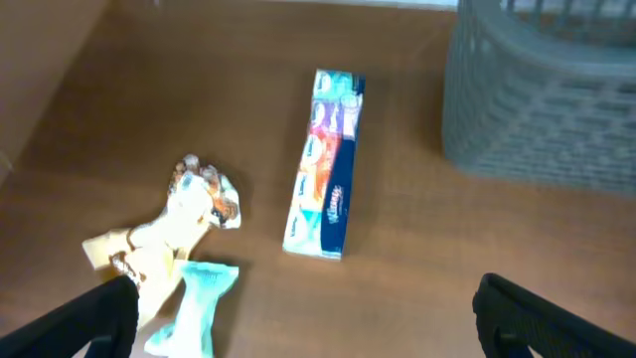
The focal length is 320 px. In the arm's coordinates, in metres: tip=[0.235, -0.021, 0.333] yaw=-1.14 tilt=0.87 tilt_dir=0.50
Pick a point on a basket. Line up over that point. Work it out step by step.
Basket: pixel (540, 125)
Spot straight below the gripper: (339, 314)
Error right in the image ≈ 0.188 m
Error up in the image ≈ 0.156 m
Image right, in the arm's axes = (cos(yaw), sin(yaw)) = (cos(-1.14), sin(-1.14)) = (0.418, -0.909)
Image up, in the arm's axes = (-sin(yaw), cos(yaw)) = (0.909, 0.418)
Move = error right × image right + error up × image up = 0.188 × (0.418, -0.909) + 0.156 × (0.909, 0.418) = (0.220, -0.106) m
New position = tip + move = (0.235, -0.021) + (0.220, -0.106) = (0.455, -0.127) m
Length of the move = √(0.220² + (-0.106)²) = 0.244 m
Lined up already (within 0.02 m)? 0.244 ≥ 0.02, so no
